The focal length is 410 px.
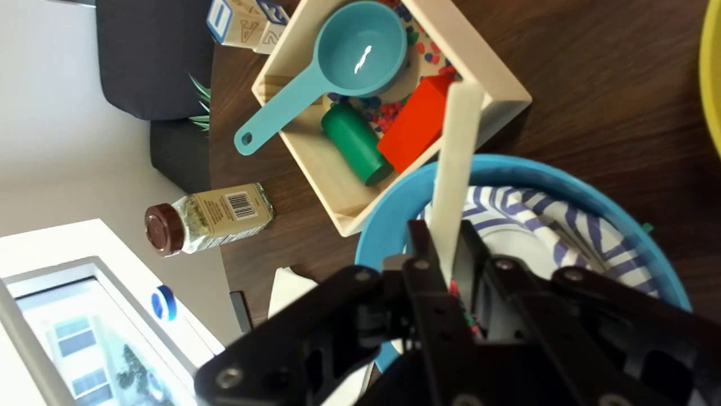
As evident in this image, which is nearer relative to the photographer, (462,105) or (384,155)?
(462,105)

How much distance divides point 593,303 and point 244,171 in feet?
1.24

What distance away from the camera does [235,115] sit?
16.67 inches

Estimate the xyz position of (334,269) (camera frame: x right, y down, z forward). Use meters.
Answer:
(-0.026, 0.059, 0.376)

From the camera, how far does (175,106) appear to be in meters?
1.26

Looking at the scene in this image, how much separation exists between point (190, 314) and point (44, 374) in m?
0.32

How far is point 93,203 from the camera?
135.2 cm

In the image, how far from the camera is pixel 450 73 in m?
0.26

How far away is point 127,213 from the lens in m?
1.36

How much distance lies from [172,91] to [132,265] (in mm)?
520

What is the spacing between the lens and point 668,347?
0.10 metres

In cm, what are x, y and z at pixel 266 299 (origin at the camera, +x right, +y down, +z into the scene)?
(-10.6, 10.4, 45.3)

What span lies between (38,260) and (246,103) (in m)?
1.20

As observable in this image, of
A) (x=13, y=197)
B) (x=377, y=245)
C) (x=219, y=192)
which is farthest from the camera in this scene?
(x=13, y=197)

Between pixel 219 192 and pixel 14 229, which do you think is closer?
pixel 219 192

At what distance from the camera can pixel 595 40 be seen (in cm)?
21.8

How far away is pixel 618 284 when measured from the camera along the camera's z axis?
117 mm

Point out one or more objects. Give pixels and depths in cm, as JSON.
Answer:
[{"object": "pale handle", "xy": [454, 163], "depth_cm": 14.6}]
